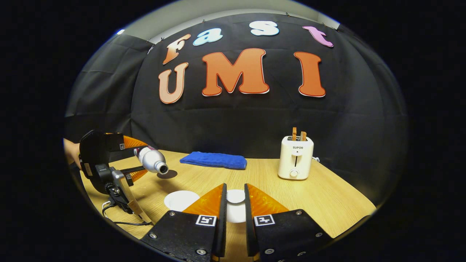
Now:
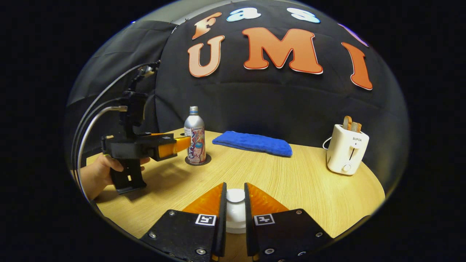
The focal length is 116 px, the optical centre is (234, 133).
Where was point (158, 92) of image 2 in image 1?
[134, 117]
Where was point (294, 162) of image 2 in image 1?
[247, 173]
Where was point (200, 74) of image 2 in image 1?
[168, 101]
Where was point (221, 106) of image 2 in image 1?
[186, 129]
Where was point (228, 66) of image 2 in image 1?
[190, 93]
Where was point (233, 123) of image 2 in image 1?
[198, 144]
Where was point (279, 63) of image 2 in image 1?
[230, 88]
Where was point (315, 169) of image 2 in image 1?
[266, 177]
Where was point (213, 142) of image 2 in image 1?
[180, 161]
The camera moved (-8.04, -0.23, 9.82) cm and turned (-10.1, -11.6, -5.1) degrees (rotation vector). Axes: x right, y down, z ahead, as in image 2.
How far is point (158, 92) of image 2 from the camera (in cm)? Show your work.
Match in image 1: (134, 117)
Lens distortion: too large to triangulate
Depth by eye: about 79.3 cm
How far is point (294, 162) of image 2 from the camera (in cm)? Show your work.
Match in image 1: (247, 173)
Lens distortion: too large to triangulate
Depth by eye: about 36.9 cm
